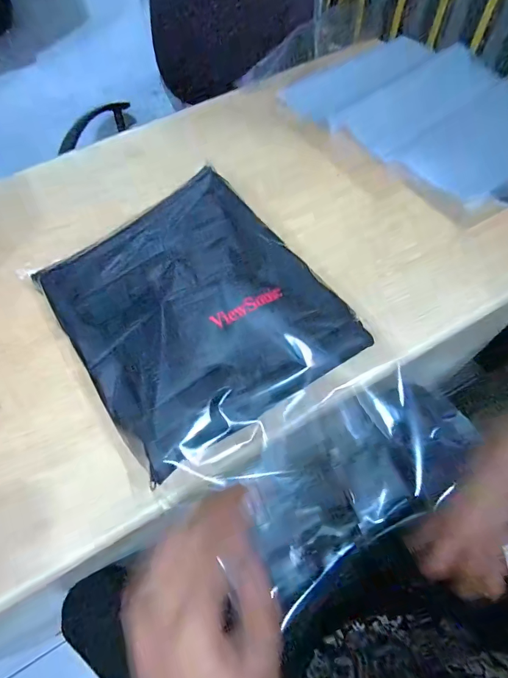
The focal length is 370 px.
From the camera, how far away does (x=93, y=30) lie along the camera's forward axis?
931mm

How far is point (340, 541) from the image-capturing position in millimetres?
339

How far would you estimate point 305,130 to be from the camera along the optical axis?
66.1 centimetres

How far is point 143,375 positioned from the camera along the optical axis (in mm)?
349

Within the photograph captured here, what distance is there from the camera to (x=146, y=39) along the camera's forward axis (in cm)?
99.2

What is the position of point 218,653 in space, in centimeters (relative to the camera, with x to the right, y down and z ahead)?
(-1.7, 14.7, 16.6)

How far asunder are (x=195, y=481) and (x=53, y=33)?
3.651 feet

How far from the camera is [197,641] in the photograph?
0.161m

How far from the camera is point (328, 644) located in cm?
37.4

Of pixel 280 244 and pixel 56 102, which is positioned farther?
pixel 56 102

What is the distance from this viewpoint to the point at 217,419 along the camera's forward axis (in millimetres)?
334

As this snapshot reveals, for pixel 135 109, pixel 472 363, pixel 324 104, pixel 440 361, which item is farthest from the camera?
pixel 135 109

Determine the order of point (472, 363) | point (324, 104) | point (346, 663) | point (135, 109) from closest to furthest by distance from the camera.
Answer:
point (346, 663) → point (324, 104) → point (472, 363) → point (135, 109)

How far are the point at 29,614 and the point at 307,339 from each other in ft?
4.075

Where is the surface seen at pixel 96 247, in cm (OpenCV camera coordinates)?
(-18.9, -10.7, 43.7)

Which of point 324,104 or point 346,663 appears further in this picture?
point 324,104

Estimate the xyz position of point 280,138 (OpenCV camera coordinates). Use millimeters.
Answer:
(47, -359, 677)

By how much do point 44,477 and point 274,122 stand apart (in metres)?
0.652

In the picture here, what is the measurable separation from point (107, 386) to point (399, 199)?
1.501 ft

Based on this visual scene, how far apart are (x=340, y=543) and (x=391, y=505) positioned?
5.9 centimetres

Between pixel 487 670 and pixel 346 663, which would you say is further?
pixel 346 663

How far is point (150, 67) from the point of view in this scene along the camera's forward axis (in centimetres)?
103.6

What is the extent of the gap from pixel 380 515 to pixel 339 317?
7.67 inches
